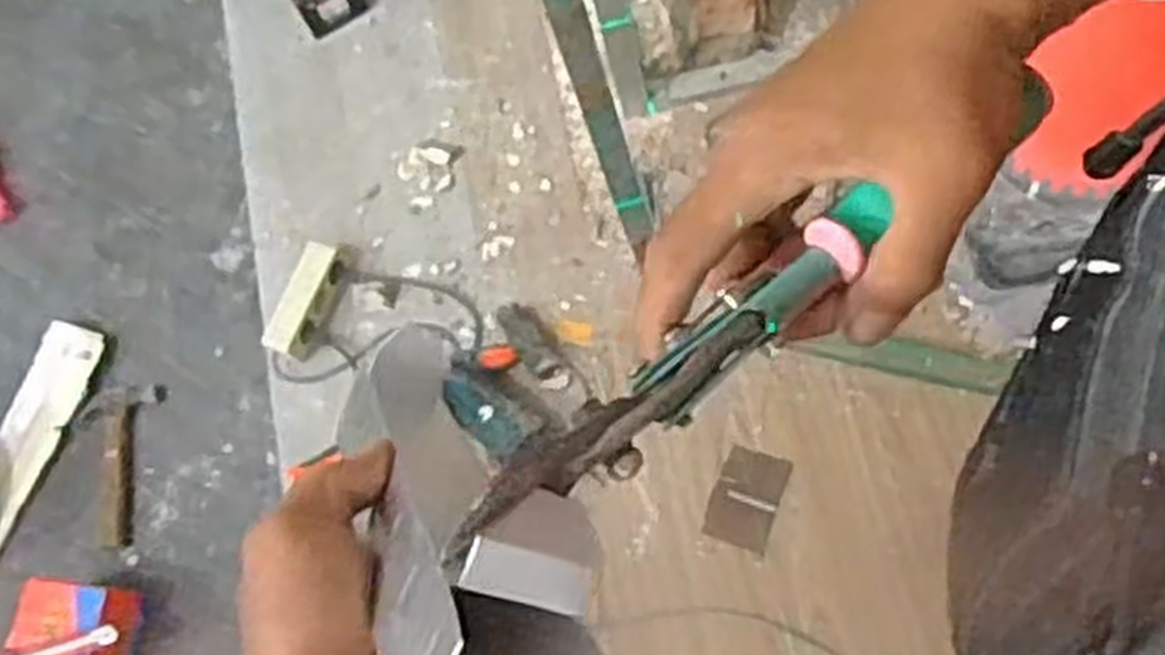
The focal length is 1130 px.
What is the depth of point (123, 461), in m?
1.430
